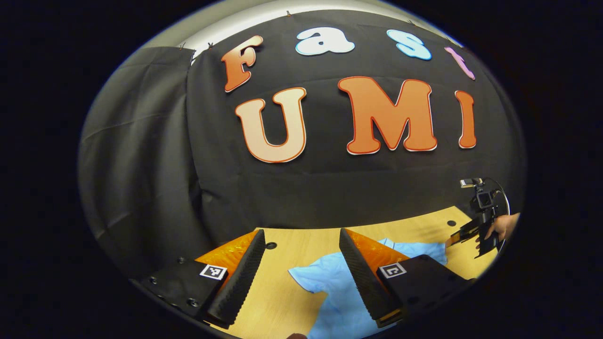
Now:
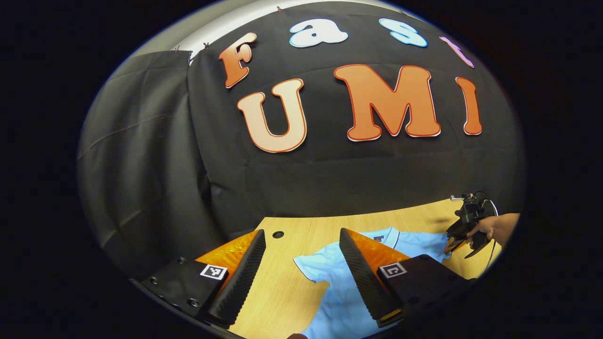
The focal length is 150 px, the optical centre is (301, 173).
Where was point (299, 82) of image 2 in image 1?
[302, 91]
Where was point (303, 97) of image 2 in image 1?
[304, 106]
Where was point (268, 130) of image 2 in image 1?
[265, 139]
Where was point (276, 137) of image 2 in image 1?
[273, 147]
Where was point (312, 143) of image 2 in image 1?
[310, 155]
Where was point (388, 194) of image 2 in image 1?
[383, 206]
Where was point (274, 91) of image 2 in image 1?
[275, 99]
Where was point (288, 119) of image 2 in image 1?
[287, 128]
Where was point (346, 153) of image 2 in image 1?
[344, 166]
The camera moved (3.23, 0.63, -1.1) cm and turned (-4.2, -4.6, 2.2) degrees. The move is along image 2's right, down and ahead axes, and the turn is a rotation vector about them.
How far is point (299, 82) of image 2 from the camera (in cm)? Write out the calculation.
Match in image 1: (302, 91)
Lens distortion: too large to triangulate
Estimated depth ≈ 45.2 cm
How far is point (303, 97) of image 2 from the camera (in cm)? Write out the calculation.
Match in image 1: (304, 106)
Lens distortion: too large to triangulate
Estimated depth ≈ 47.5 cm
